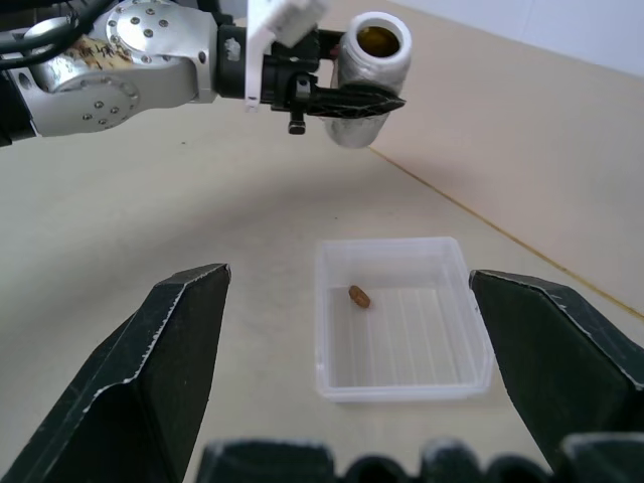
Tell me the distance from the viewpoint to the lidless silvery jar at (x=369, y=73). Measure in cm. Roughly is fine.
approximately 27cm
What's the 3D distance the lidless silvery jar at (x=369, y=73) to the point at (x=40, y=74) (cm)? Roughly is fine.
approximately 20cm
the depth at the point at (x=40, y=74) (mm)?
approximately 228mm
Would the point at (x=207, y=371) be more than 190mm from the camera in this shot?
no
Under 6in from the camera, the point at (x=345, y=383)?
no
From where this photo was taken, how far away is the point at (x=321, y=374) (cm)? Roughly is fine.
approximately 25cm
